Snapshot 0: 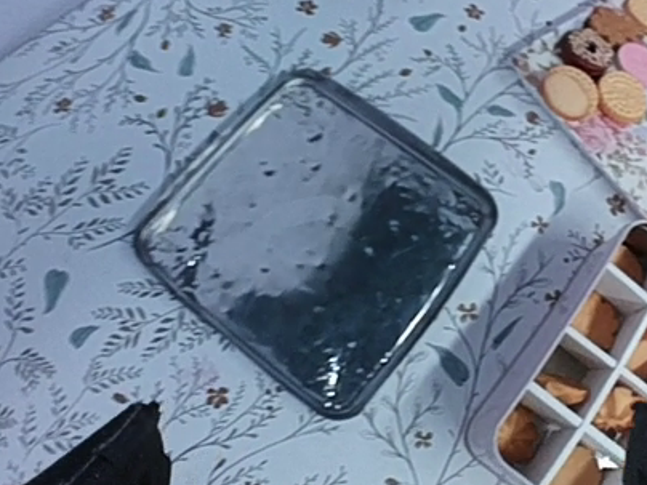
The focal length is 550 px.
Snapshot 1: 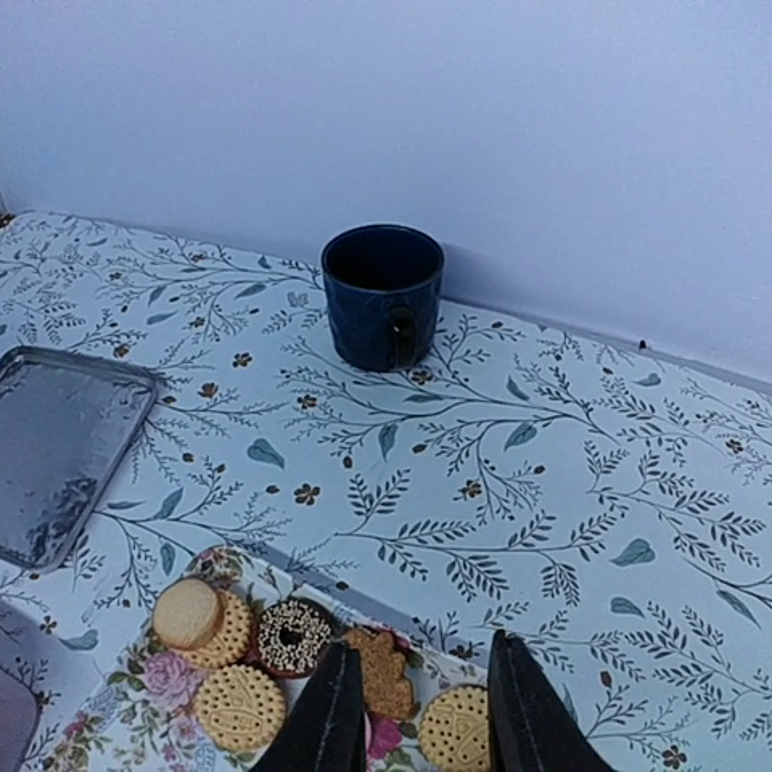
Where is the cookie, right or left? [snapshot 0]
right
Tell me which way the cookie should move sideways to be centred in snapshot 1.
right
